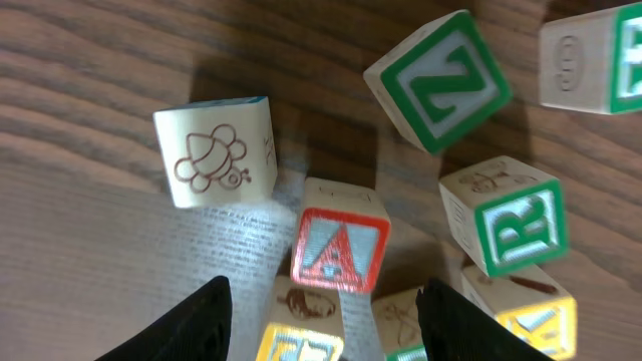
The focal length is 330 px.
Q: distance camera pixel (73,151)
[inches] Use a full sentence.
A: Along the camera's viewing axis, pixel (73,151) is 4.9 inches out.
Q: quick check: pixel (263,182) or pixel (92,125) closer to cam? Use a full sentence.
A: In the depth comparison of pixel (263,182) and pixel (92,125), the closer one is pixel (263,182).
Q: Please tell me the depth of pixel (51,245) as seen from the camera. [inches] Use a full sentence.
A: Relative to the camera, pixel (51,245) sits at a depth of 5.3 inches.
